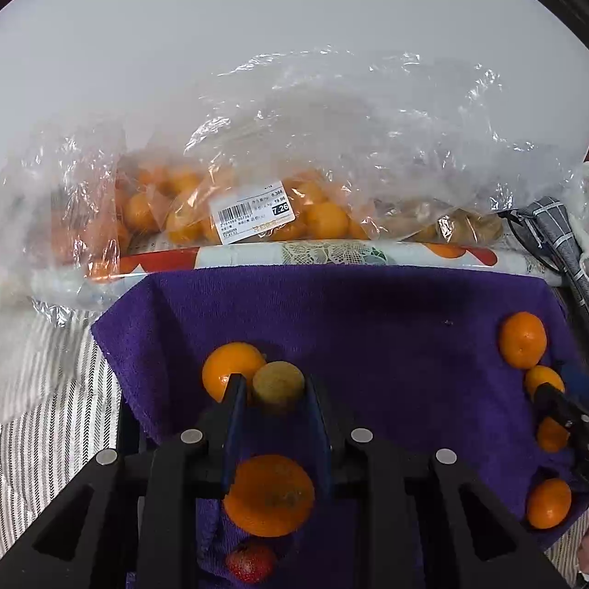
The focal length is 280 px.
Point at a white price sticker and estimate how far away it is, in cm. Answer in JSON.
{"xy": [252, 217], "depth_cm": 19.6}
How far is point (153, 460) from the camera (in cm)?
6.4
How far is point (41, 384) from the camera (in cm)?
14.8
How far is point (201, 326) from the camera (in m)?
0.16
